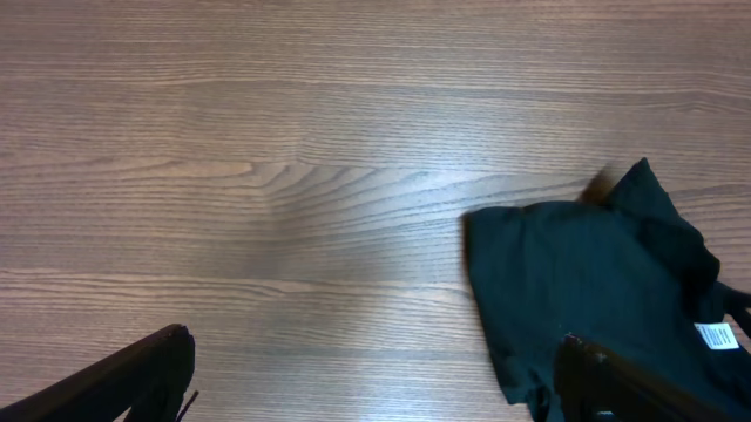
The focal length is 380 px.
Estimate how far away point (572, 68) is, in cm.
41.8
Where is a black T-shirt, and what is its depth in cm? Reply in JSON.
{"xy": [595, 271], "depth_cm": 38.4}
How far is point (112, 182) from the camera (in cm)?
39.8
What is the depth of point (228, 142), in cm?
40.3
